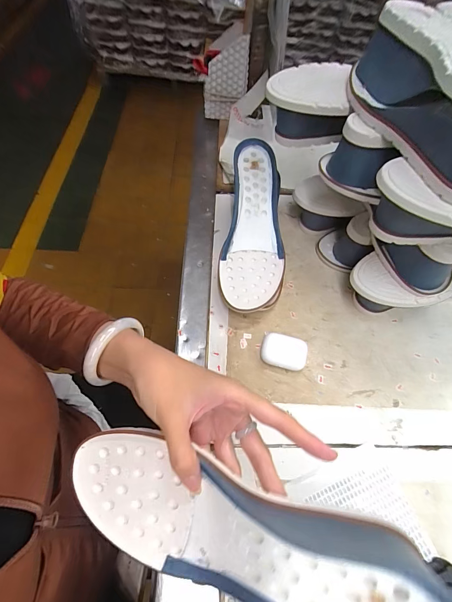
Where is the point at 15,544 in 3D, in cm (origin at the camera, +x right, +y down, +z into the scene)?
(-12.5, 14.5, 18.1)

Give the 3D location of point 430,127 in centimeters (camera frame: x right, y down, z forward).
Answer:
(18.2, -15.5, 27.0)

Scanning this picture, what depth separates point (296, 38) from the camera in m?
1.773

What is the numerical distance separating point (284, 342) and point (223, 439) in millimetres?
176

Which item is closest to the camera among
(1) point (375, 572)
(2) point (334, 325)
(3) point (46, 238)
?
(1) point (375, 572)

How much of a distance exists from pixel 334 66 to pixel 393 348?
380 millimetres

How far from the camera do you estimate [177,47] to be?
1983 millimetres

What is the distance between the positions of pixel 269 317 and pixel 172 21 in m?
2.357

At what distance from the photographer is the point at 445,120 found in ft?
0.824

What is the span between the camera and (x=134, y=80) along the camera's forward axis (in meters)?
2.203

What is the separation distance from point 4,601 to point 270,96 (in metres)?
0.507

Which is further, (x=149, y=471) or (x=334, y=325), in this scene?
(x=334, y=325)

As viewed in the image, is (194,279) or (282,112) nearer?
(282,112)

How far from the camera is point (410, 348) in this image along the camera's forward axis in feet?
1.393

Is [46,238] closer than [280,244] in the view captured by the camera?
No

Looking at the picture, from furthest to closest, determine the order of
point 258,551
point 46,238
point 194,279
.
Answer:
point 46,238 > point 194,279 > point 258,551

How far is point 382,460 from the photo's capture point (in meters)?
0.350

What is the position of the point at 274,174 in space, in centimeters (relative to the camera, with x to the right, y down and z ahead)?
(7.6, -19.7, 47.1)

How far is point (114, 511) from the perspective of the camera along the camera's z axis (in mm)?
248

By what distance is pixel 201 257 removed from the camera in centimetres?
51.6

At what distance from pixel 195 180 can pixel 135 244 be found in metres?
1.019

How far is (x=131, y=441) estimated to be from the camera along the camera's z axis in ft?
0.825

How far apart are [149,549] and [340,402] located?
26.2 centimetres
